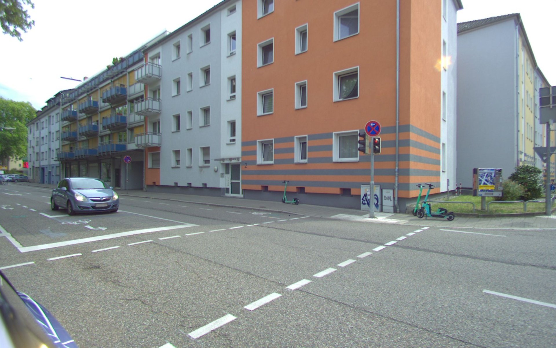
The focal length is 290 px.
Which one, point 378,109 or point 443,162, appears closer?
point 378,109

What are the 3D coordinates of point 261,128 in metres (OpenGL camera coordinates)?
(-0.68, 2.45, -16.48)

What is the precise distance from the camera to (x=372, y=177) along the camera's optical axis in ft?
40.1

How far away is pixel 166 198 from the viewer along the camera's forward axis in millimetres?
20367

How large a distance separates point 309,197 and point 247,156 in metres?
4.86

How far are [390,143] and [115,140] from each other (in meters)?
29.1

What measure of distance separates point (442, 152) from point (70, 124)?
4692cm

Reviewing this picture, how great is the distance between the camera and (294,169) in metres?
15.0

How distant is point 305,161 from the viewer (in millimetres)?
14926

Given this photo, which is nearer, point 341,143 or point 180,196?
point 341,143

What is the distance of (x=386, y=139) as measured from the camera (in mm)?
11853

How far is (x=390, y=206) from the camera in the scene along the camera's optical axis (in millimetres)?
11739

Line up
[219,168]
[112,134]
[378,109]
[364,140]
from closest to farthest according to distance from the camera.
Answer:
[364,140] < [378,109] < [219,168] < [112,134]

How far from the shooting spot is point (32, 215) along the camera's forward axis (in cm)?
1169

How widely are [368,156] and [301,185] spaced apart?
12.3 ft

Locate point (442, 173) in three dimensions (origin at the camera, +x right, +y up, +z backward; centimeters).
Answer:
(910, -1, -1558)

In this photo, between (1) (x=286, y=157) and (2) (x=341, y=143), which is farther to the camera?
(1) (x=286, y=157)

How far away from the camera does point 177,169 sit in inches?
884

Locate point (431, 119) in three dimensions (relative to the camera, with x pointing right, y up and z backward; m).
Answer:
(7.54, 2.46, -13.79)

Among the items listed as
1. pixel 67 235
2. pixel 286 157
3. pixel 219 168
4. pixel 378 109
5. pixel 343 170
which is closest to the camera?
pixel 67 235

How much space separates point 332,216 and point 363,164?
2823mm

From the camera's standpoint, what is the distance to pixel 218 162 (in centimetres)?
1907

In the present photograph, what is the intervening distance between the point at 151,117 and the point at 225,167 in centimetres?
1057
